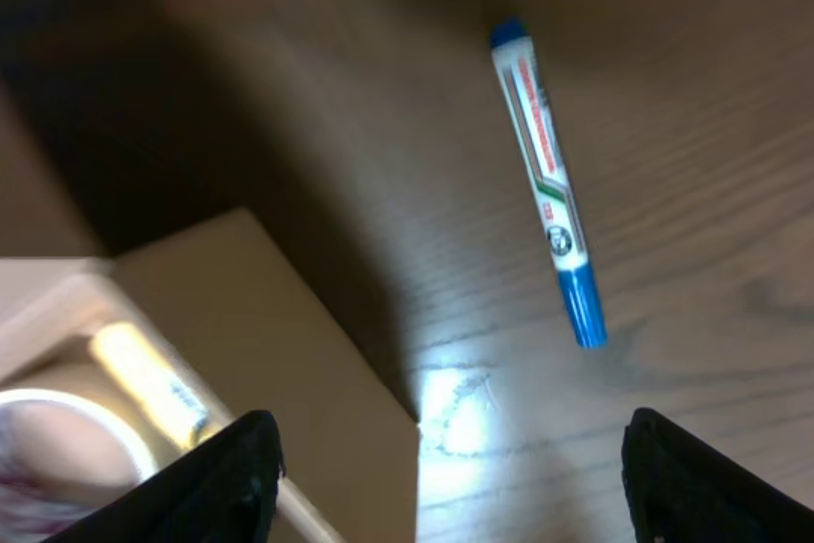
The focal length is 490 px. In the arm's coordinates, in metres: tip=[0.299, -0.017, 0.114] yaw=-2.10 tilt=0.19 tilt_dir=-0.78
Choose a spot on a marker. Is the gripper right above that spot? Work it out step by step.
Marker: pixel (511, 47)
Where the gripper would land: (437, 274)
Error right in the picture ≈ 0.028 m
Error up in the picture ≈ 0.093 m
Picture right, in the arm's axes = (cos(yaw), sin(yaw)) = (cos(-2.10), sin(-2.10)) = (-0.505, -0.863)
Picture up, in the arm's axes = (-sin(yaw), cos(yaw)) = (0.863, -0.505)
Move = error right × picture right + error up × picture up = 0.028 × (-0.505, -0.863) + 0.093 × (0.863, -0.505) = (0.066, -0.071) m
Goal = tip + move = (0.299, -0.017) + (0.066, -0.071) = (0.365, -0.088) m
Length of the move = √(0.066² + (-0.071)²) = 0.097 m
Lined up (within 0.02 m)? 0.097 ≥ 0.02, so no
